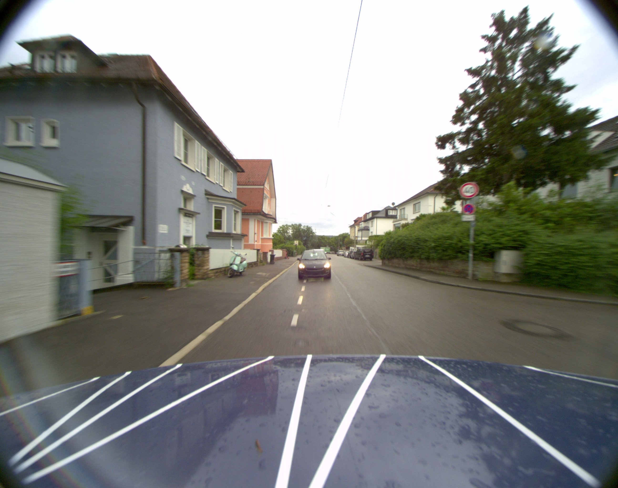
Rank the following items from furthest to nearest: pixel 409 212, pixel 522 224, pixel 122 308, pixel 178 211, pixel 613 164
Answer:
pixel 409 212
pixel 613 164
pixel 178 211
pixel 522 224
pixel 122 308

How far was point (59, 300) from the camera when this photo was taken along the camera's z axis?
3.79 m

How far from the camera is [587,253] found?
19.6 ft

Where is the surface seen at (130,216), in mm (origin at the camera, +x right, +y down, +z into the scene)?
(-7109, -1206, 8580)

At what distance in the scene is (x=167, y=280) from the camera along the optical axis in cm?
687

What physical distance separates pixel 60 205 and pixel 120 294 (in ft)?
13.0

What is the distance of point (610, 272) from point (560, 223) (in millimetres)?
3621

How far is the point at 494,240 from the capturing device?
7.86m

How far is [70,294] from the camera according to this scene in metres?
3.97

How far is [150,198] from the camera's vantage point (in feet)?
27.9

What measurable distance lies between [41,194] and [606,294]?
12449 millimetres

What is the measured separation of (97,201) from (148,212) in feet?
6.68

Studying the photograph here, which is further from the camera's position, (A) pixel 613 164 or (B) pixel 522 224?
(A) pixel 613 164

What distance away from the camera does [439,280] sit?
9.62 m

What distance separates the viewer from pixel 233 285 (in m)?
8.92

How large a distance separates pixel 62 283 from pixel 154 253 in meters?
5.08

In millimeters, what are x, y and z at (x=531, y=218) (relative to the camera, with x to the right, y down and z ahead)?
(8307, -1046, 8133)

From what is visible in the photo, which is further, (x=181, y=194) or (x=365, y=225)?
(x=365, y=225)

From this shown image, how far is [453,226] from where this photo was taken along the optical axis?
10.4 metres

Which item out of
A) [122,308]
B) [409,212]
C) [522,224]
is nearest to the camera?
[122,308]

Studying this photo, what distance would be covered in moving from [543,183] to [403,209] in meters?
31.6

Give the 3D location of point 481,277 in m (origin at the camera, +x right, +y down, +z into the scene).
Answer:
(6.48, 1.18, 8.19)

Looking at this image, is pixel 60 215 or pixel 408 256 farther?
pixel 408 256
